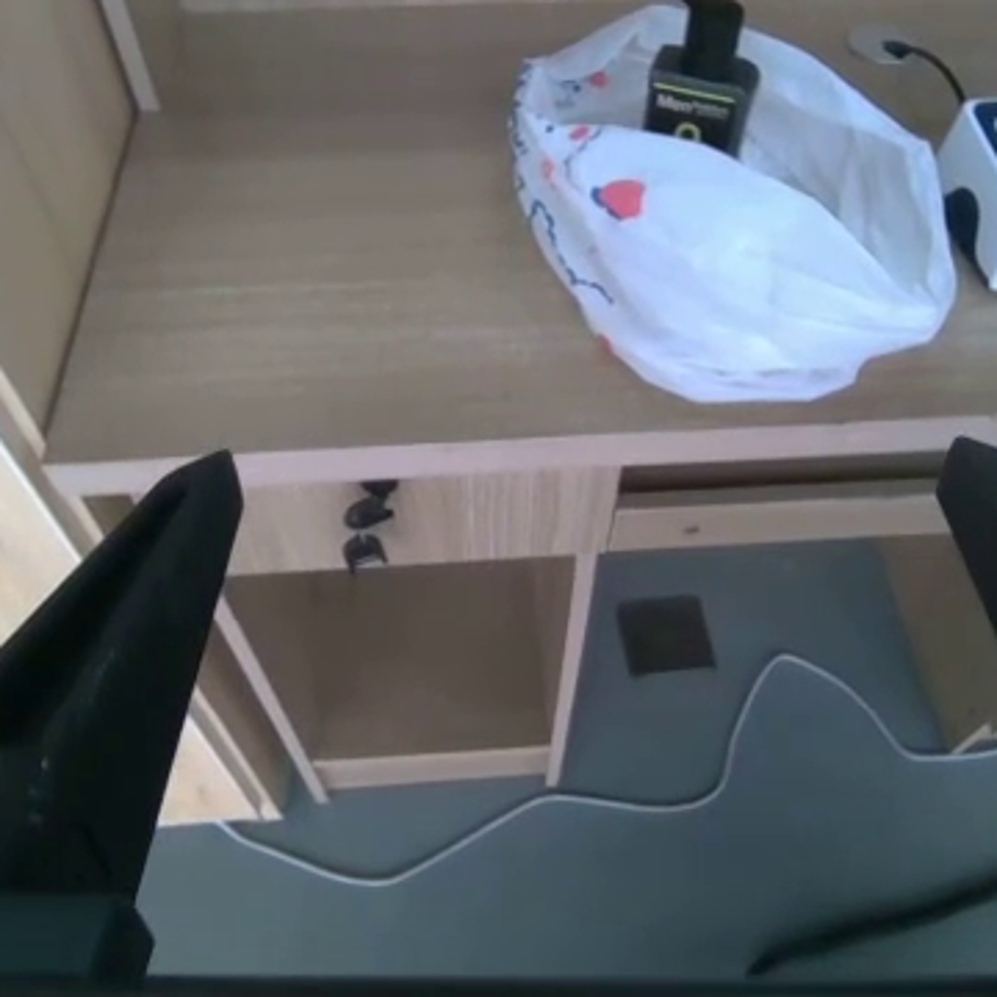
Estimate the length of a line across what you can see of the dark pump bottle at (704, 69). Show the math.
Physical size ≈ 5.8 cm
Endpoints: (658, 56), (757, 85)
Apparent size = √((757 - 658)² + (85 - 56)²) = 103 px
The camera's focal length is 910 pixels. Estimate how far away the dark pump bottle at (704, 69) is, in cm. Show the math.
Distance from the camera = focal length × physical size / apparent size = 910 × 5.8 / 103 = 51.2 cm
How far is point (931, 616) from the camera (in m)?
1.084
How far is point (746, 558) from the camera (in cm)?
120.4
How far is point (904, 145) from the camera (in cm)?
53.6
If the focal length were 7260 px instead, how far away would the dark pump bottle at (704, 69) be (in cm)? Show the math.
Distance from the camera = focal length × physical size / apparent size = 7260 × 5.8 / 103 = 408.8 cm
